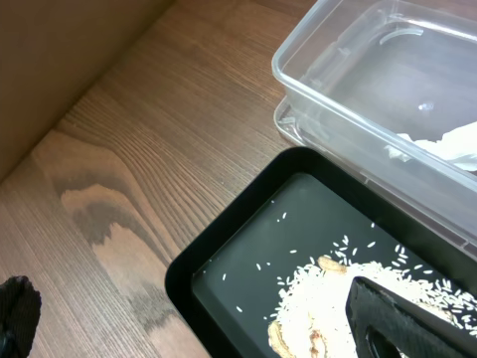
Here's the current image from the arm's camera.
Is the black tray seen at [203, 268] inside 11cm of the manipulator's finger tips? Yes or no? No.
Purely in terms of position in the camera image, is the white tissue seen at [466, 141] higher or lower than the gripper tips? Higher.
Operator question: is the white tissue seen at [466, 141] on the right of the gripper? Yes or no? Yes.
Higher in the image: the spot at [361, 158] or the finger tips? The spot at [361, 158].
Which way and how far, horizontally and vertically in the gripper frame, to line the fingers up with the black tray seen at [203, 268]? 10mm right, 152mm down.
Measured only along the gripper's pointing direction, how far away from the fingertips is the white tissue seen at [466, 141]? 167mm.
